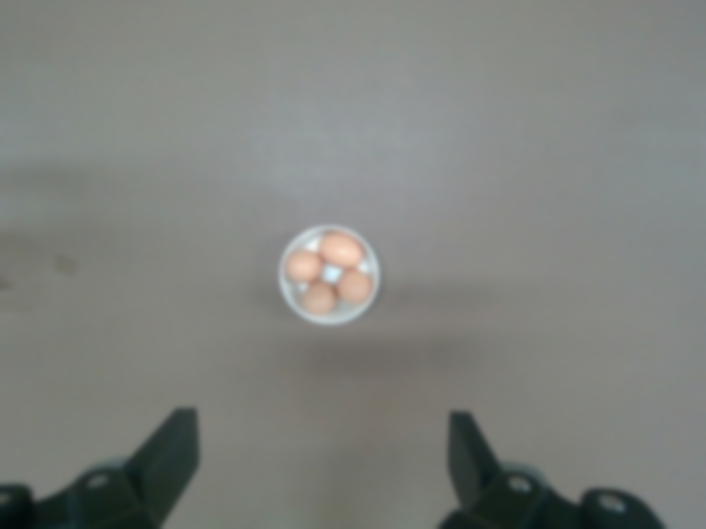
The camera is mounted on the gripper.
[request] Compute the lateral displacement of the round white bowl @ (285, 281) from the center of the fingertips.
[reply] 7.2 centimetres to the left
